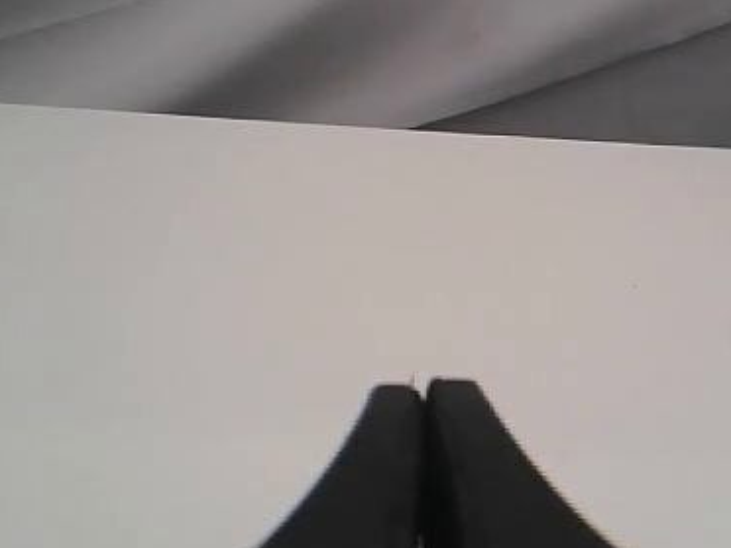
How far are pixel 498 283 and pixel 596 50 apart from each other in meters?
0.394

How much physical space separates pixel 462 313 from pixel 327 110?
1.258ft

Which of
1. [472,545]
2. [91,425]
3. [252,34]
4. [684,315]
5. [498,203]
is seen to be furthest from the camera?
[252,34]

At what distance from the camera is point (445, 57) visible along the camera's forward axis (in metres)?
0.789

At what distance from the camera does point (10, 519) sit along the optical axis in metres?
0.345

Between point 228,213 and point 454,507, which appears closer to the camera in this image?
point 454,507

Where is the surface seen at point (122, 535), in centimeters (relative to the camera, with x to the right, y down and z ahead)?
(-8.2, 8.9, 34.1)

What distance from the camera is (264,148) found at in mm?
597

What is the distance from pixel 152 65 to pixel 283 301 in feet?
1.200

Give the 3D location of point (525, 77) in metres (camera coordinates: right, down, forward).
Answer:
(0.136, -0.167, 0.810)

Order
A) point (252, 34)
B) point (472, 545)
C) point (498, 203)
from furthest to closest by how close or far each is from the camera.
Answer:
point (252, 34), point (498, 203), point (472, 545)

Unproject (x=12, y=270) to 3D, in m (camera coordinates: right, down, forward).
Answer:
(-0.167, -0.002, 0.472)

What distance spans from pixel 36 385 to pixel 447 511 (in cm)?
33.9

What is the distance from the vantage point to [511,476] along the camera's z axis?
9.2 cm

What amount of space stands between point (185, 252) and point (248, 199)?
62 millimetres

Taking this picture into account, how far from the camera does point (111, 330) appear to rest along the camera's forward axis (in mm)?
436

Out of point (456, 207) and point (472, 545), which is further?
point (456, 207)

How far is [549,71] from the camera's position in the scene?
808 mm

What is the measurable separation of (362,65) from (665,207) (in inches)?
12.48

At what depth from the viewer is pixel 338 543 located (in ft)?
0.270

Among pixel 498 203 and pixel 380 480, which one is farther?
pixel 498 203

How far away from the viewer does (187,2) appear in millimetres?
730

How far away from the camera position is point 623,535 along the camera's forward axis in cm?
34.6
